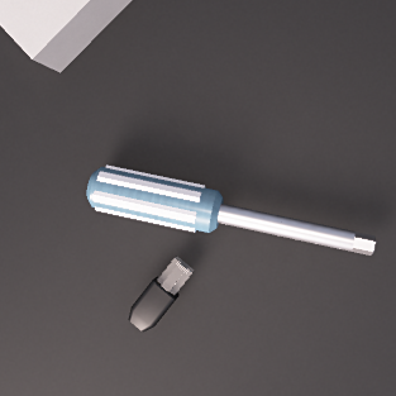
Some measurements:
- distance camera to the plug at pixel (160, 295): 27 centimetres.
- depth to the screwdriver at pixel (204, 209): 26 centimetres.
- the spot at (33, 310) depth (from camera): 30 centimetres.
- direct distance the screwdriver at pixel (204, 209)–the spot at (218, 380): 9 centimetres.
